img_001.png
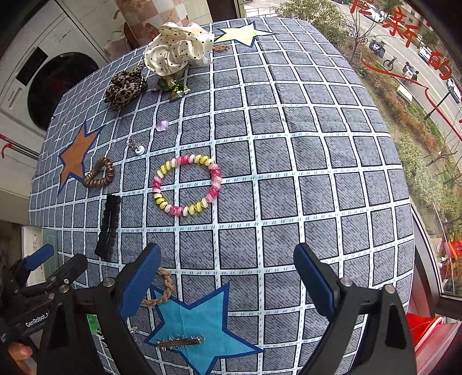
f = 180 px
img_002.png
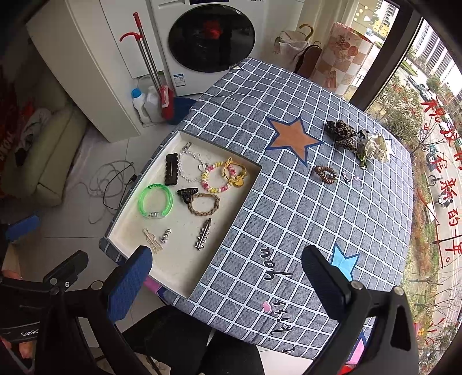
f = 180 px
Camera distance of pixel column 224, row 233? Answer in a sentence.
Its depth is about 0.340 m.
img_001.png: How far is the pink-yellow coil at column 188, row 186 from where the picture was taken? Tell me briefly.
About 0.178 m.
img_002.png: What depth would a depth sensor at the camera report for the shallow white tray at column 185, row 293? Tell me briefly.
Somewhere near 0.294 m.
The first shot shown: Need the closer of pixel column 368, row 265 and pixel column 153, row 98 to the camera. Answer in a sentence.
The nearer one is pixel column 368, row 265.
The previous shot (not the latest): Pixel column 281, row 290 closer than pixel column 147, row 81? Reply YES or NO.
YES
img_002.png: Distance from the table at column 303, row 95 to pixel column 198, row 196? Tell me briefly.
Roughly 0.457 m in a straight line.
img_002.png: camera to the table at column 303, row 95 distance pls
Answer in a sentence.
The table at column 303, row 95 sits about 0.463 m away.
